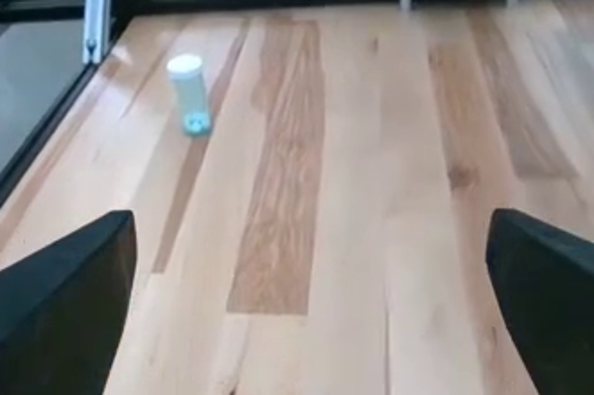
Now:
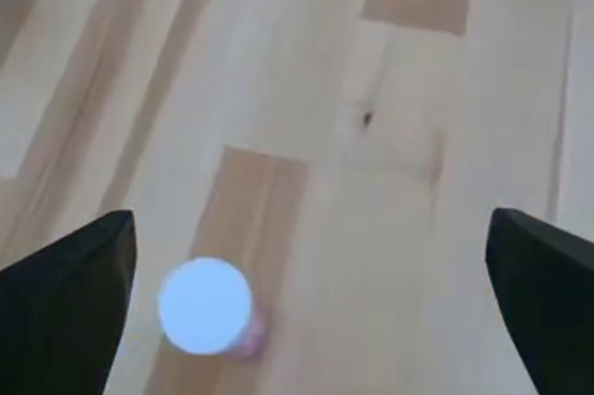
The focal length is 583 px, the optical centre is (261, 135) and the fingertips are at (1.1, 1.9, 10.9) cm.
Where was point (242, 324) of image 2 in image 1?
out of view
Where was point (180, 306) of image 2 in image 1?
out of view
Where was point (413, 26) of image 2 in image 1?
[266, 313]
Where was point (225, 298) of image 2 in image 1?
out of view
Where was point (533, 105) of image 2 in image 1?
[365, 366]
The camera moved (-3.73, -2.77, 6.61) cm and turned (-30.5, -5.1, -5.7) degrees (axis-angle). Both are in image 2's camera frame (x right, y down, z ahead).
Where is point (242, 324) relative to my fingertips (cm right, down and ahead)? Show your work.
Match in image 1: out of view, so can't triangulate
Estimated depth ≈ 16.1 cm
Right of the camera = (x - centre x) * depth / focal length = (242 - 261) * 16.1 / 583 = -0.5 cm
Down from the camera = (y - centre y) * depth / focal length = (324 - 135) * 16.1 / 583 = 5.2 cm
From the fingertips = (right, down, depth) - fingertips = (-0.5, 5.2, 16.1) - (1.1, 1.9, 10.9) = (-1.6, 3.3, 5.2) cm
Would closing now pinch that exact spot? no
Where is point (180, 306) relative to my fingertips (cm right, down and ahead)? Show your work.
Match in image 1: out of view, so can't triangulate
Estimated depth ≈ 16.5 cm
Right of the camera = (x - centre x) * depth / focal length = (180 - 261) * 16.5 / 583 = -2.3 cm
Down from the camera = (y - centre y) * depth / focal length = (306 - 135) * 16.5 / 583 = 4.8 cm
From the fingertips = (right, down, depth) - fingertips = (-2.3, 4.8, 16.5) - (1.1, 1.9, 10.9) = (-3.4, 2.9, 5.6) cm
Would closing now pinch that exact spot? no
